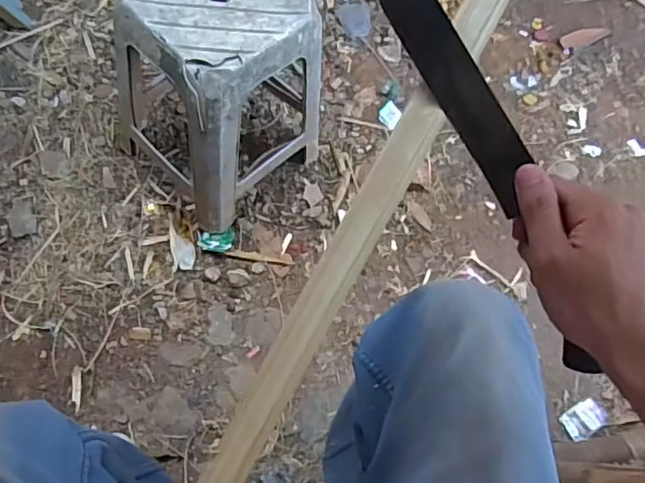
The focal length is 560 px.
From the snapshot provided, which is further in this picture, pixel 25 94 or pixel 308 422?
pixel 25 94

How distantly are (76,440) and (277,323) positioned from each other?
712 mm

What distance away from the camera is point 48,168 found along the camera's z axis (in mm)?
1252

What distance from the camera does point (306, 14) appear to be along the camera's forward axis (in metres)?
0.984

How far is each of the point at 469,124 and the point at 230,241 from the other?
0.955m

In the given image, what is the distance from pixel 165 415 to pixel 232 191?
0.473m

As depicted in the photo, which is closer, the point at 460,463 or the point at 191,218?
the point at 460,463

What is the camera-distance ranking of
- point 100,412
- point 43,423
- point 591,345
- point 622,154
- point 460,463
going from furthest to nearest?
point 622,154
point 100,412
point 43,423
point 460,463
point 591,345

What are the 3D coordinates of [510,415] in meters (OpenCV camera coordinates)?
(0.146, 0.137, 0.445)

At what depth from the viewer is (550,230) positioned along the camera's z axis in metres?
0.318

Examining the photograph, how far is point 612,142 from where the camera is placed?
1519 mm

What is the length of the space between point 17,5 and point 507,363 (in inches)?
59.33

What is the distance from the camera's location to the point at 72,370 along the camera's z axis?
1091mm

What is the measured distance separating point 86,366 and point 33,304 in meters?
0.184

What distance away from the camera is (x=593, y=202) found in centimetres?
32.5

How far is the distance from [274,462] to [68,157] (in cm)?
83.2

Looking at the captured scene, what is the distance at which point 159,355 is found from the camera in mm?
1128

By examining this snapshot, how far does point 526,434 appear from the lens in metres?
0.441

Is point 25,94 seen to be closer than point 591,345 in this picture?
No

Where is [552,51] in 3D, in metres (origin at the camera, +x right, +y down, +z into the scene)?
(0.635, -0.528, 1.602)

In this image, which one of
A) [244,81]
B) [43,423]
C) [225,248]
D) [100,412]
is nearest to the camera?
[43,423]

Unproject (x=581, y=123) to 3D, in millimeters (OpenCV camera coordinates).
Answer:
(678, -311, 1525)

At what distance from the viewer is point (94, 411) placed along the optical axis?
3.503 ft
